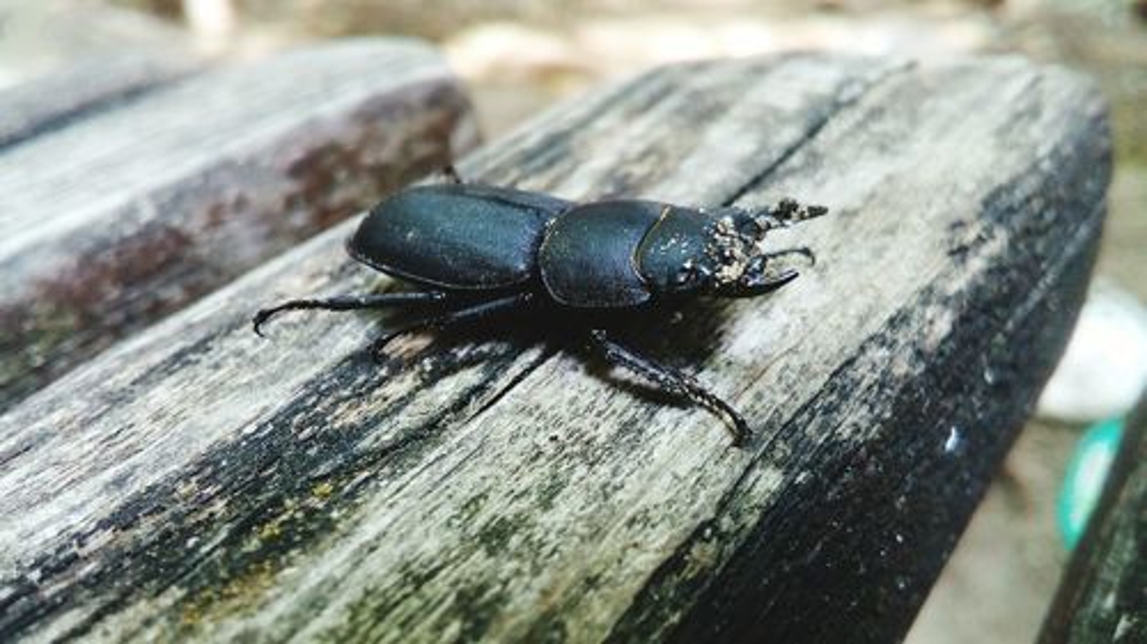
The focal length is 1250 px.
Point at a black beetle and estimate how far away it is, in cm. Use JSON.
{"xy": [560, 264], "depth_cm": 6.9}
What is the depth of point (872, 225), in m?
0.07
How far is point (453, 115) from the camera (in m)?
0.10
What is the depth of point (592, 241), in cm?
6.9
